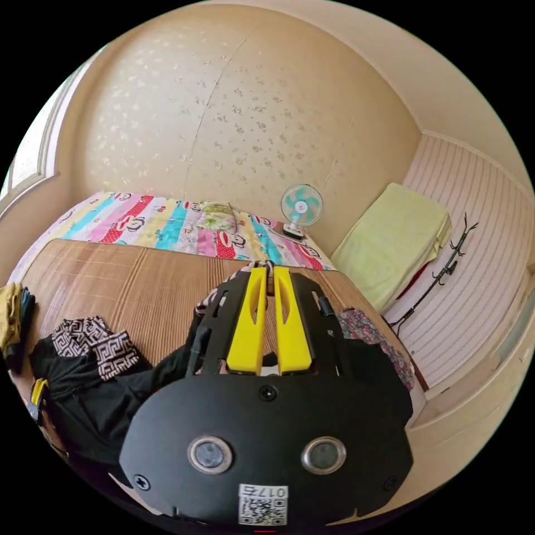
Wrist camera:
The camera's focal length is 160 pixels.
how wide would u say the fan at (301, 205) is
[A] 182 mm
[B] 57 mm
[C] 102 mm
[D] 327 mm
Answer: D
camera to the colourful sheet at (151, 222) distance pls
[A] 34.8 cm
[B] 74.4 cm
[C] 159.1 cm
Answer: B
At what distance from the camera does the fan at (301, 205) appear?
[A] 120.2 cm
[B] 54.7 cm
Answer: A
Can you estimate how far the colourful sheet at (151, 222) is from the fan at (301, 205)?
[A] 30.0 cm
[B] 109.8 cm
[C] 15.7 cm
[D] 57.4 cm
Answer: B
